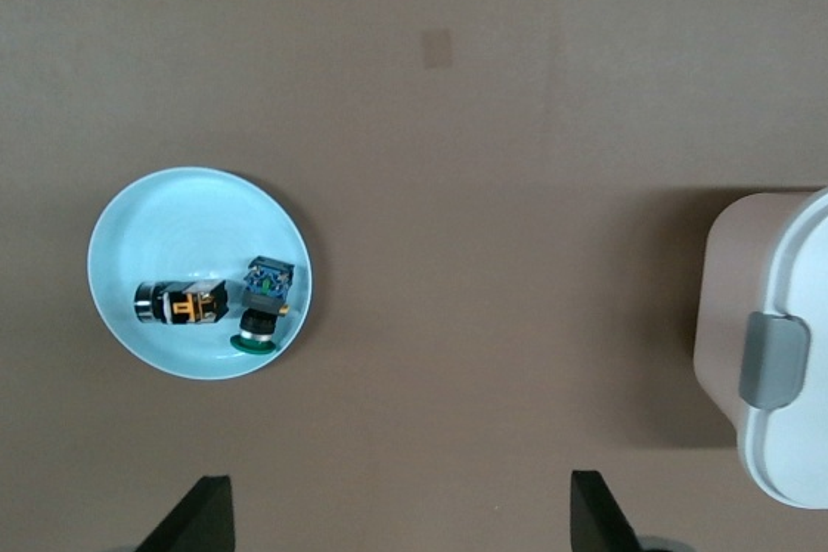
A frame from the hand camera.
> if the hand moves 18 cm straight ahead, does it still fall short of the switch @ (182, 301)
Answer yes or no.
Yes.
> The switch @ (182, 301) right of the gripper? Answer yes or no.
No.
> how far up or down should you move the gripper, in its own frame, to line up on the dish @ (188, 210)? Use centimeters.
8.3 cm up.
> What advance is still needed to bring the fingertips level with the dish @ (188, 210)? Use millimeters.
326 mm.
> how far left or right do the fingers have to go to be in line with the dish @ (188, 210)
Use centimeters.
20.4 cm left.
